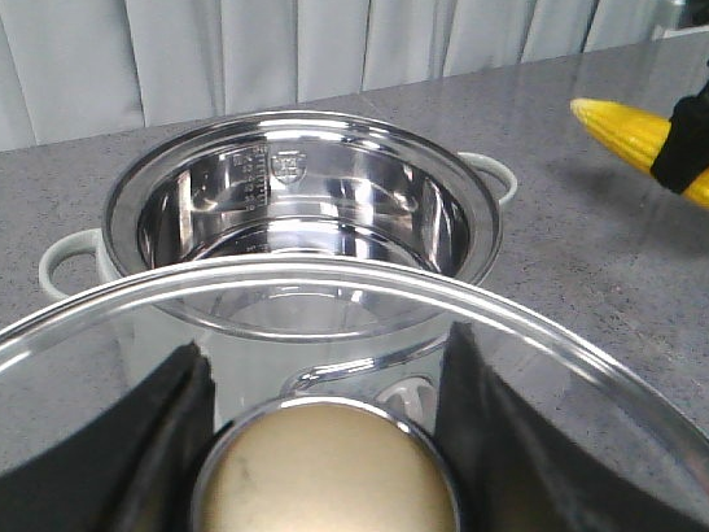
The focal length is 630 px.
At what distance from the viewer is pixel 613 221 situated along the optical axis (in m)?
0.628

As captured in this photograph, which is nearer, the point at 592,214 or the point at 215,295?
the point at 215,295

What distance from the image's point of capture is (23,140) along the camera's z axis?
0.671m

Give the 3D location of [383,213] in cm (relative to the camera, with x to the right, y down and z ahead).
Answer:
(2.1, -3.9, 47.4)

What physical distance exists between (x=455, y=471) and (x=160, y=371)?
0.163 feet

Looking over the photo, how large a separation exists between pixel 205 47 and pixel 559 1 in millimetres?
515

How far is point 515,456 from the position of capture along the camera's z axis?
0.283 feet

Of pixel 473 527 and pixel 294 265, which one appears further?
pixel 294 265

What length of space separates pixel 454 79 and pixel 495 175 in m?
0.482

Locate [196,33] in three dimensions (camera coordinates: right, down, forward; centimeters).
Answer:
(-17.2, -25.2, 68.4)

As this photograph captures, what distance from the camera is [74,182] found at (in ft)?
2.066

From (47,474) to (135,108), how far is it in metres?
0.695

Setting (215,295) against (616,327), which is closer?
(215,295)

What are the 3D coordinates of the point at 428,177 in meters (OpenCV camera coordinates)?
(0.051, -0.061, 0.436)

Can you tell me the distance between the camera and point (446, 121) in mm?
782

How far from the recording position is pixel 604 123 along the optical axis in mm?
584

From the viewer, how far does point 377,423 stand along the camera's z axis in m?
0.102

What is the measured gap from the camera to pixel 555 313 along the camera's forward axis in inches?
20.39

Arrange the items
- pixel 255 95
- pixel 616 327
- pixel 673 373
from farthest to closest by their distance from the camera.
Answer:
pixel 255 95, pixel 616 327, pixel 673 373

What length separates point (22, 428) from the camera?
40.0cm

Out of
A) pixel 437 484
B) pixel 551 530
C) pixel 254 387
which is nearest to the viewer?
pixel 551 530

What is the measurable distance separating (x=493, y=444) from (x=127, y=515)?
0.166ft

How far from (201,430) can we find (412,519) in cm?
3.7
